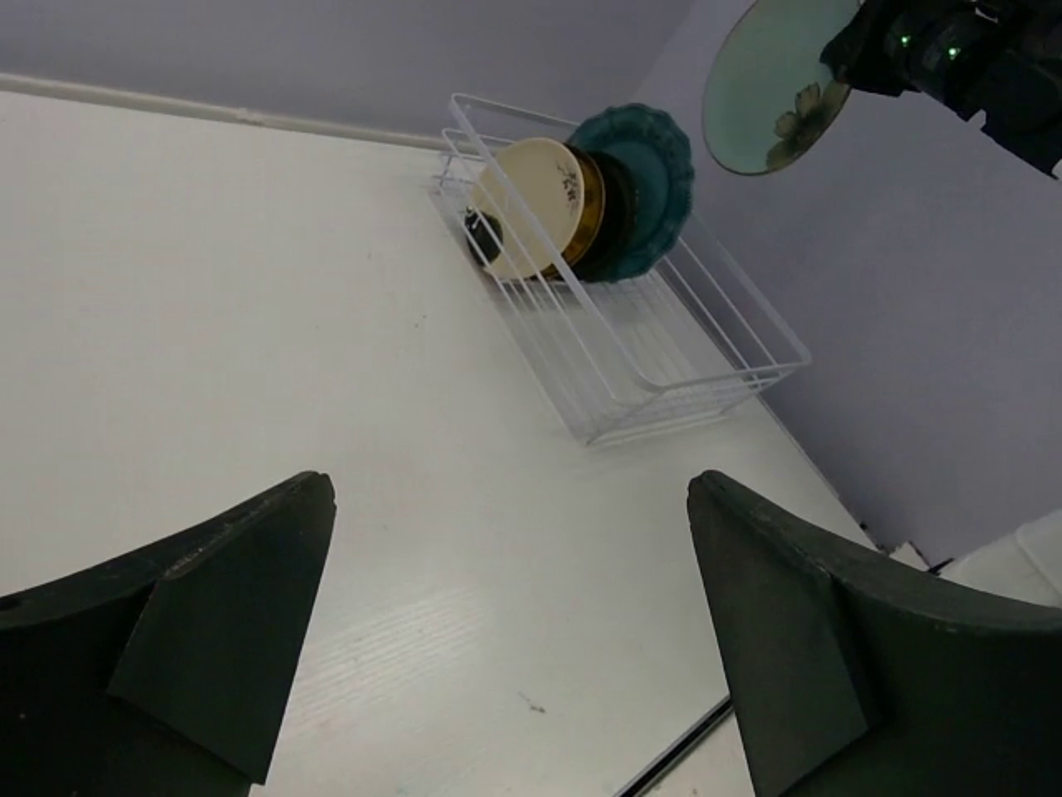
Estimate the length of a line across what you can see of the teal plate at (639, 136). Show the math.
Physical size ≈ 18.3 cm
Edge pixels: (622, 107), (651, 267)
Apparent size = √((651 - 622)² + (267 - 107)²) = 163 px
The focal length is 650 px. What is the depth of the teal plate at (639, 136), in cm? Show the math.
Depth = focal length · physical size / apparent size = 650 · 18.3 / 163 = 73.0 cm
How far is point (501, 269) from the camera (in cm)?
69.3
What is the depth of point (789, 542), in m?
0.096
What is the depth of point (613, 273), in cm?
73.8
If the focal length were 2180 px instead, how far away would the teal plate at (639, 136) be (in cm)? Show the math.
Depth = focal length · physical size / apparent size = 2180 · 18.3 / 163 = 244.7 cm
